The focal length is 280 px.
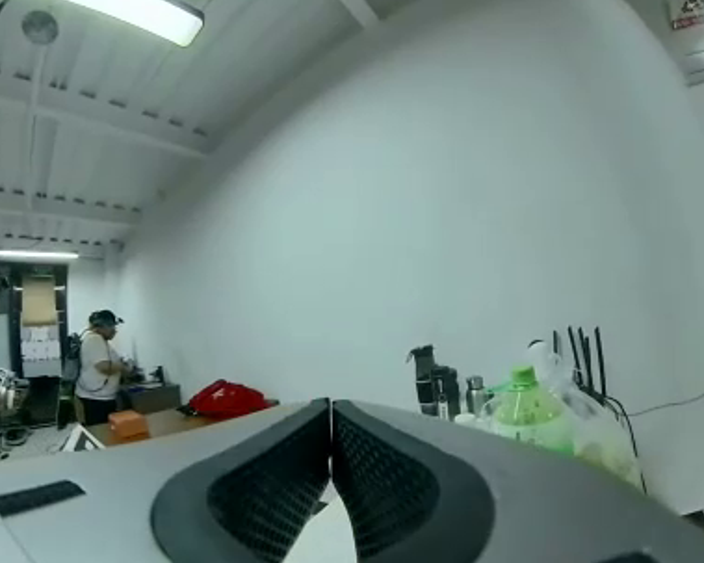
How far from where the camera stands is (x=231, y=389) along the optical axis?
1541 millimetres

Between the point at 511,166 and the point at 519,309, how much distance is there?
20.96 inches

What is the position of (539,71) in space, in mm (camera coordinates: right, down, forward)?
(771, -820, 844)

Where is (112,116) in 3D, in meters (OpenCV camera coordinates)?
(-1.724, -1.181, 1.419)

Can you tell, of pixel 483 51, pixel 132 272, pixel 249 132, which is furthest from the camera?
pixel 132 272

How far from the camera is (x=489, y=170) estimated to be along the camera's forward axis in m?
0.99

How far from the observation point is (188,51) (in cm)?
126.1

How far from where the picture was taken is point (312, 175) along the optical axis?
4.768 feet

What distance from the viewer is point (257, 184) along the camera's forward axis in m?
1.70

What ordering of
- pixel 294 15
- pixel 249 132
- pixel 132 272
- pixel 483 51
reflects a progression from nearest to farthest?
pixel 483 51 < pixel 294 15 < pixel 249 132 < pixel 132 272

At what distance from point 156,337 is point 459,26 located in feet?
11.30

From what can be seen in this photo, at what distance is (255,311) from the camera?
66.56 inches

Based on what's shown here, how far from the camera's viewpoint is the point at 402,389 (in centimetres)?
119.4

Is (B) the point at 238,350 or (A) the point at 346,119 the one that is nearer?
(A) the point at 346,119

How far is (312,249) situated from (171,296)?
173.5cm

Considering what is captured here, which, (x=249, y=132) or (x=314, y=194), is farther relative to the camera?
(x=249, y=132)

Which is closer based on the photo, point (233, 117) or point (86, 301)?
point (233, 117)

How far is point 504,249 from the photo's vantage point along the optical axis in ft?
3.20

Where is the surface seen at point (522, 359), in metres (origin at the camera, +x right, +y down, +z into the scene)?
(0.621, 0.288, 0.937)

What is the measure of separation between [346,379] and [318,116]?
1438 millimetres

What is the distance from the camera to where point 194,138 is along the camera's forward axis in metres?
1.98

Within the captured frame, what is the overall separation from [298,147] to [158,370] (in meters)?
2.54

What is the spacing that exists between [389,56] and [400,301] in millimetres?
1245
